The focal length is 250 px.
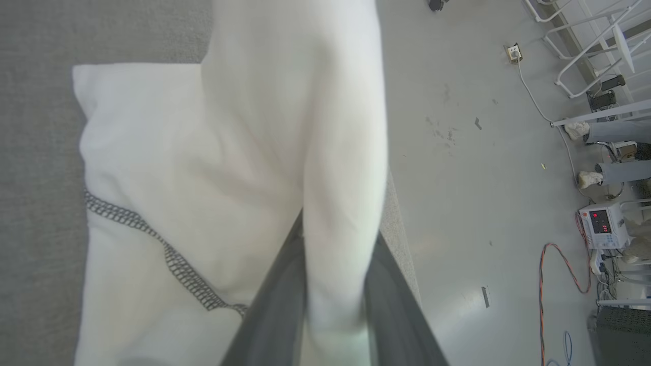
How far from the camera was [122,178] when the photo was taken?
0.120 meters

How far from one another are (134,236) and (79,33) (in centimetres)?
12.7

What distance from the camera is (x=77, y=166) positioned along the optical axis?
0.409 feet

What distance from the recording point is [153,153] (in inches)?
4.95

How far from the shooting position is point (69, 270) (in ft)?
0.372

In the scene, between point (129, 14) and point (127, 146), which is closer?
point (127, 146)

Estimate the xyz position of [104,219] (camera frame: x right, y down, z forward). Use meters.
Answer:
(-0.109, 0.018, 0.120)

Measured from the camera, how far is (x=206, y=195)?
0.130m

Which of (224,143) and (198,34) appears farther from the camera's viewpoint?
(198,34)

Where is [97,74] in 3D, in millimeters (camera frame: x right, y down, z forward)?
(-119, -56, 125)

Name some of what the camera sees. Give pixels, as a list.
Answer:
- floor [457, 178]

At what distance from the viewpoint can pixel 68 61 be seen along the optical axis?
13.3 centimetres

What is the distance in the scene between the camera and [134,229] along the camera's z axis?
122 mm

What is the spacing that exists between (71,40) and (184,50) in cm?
6.1

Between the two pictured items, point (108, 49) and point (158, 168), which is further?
point (108, 49)

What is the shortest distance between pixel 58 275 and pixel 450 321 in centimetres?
53.4

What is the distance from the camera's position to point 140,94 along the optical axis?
0.130m
